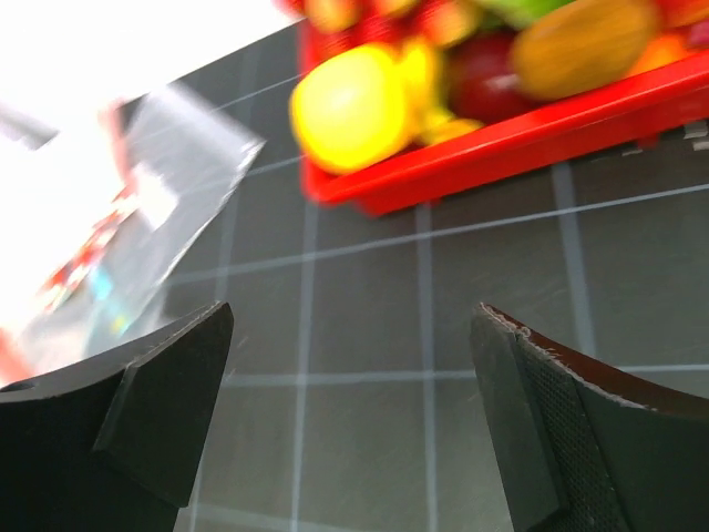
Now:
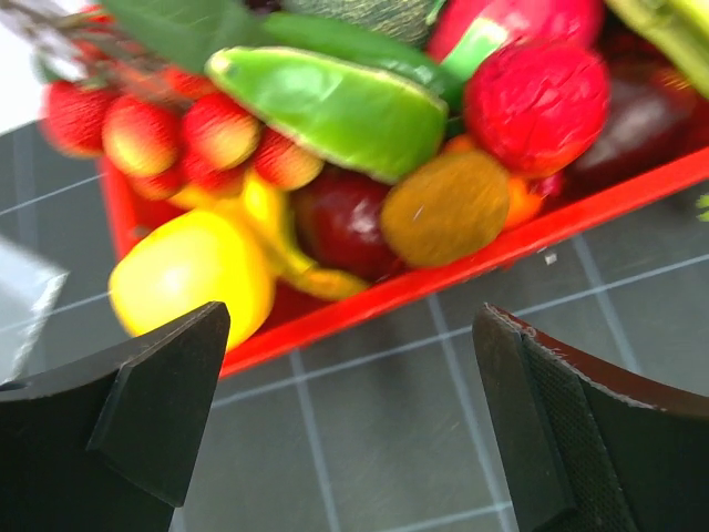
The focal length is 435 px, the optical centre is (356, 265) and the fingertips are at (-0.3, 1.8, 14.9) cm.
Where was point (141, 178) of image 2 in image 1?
[329, 35]
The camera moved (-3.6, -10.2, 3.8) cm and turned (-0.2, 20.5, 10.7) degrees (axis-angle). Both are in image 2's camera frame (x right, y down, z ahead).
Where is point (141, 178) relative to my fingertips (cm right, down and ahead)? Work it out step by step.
Match in image 1: (329, 35)
Lens distortion: small
Corrected for the turn = (329, 35) rotated by (0.2, -20.5, -10.7) degrees = (113, 33)
Disparity in y = 33 − 178 = -145 px
Pixels from centre = 33 − 265 = -232 px
Depth = (focal length × move down − pixels from centre × move ahead) ÷ disparity = (435 × (-10.2) − (-232) × 3.8) ÷ (-145) = (-4437 − (-881.6)) ÷ (-145) = -3555.4 ÷ (-145) = 24.5 cm
Right of the camera = (x − centre x) × depth ÷ focal length = (141 − 356) × 24.5 ÷ 435 = -12.1 cm
Down from the camera = (y − centre y) × depth ÷ focal length = (178 − 265) × 24.5 ÷ 435 = -4.9 cm
From the fingertips = (right, down, depth) − fingertips = (-12.1, -4.9, 24.5) − (-0.3, 1.8, 14.9) = (-11.8, -6.7, 9.6) cm
If I closed now, would that point be between the fingertips? no
